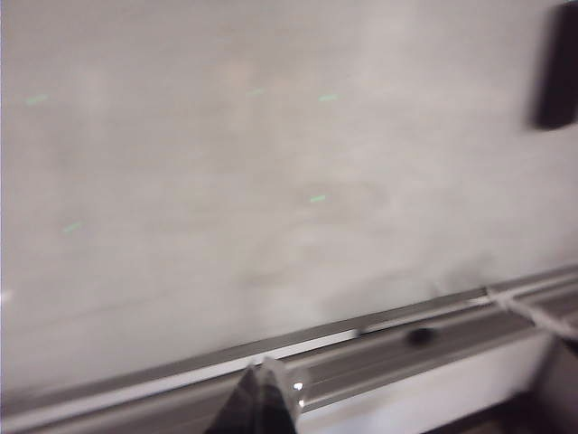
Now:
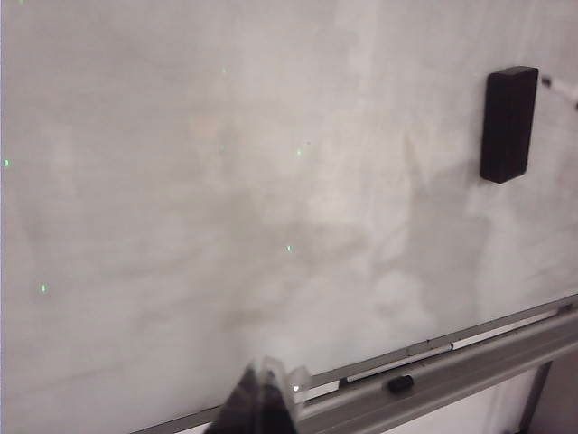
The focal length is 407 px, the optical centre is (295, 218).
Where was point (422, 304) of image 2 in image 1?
[451, 257]
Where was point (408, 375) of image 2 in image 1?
[429, 328]
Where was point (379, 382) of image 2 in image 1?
[401, 333]
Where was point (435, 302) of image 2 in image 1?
[465, 256]
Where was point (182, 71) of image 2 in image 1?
out of view
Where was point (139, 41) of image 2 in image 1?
out of view
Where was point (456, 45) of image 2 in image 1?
out of view
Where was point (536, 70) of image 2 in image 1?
out of view
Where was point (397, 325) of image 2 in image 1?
[424, 278]
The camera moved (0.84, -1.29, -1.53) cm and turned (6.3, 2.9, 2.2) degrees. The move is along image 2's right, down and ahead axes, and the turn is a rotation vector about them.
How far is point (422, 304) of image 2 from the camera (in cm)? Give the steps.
In image 1: (451, 257)
Lens distortion: small
Without the rotation = (451, 257) rotated by (-6.3, -2.9, -2.2) degrees = (432, 296)
Shift in x = 432 − 422 = 10 px
Pixels from centre = 432 − 295 = 137 px
Depth = (focal length × move right − pixels from centre × move ahead) ÷ shift = (407 × 0.84 − 137 × (-1.53)) ÷ 10 = (341.88 − (-209.61)) ÷ 10 = 551.49 ÷ 10 = 55.1 cm
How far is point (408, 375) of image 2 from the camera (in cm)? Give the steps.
In image 1: (429, 328)
Lens distortion: small
Without the rotation = (429, 328) rotated by (-6.3, -2.9, -2.2) degrees = (416, 370)
Shift in x = 416 − 408 = 8 px, too small to triangulate
Depth ≈ 56.0 cm
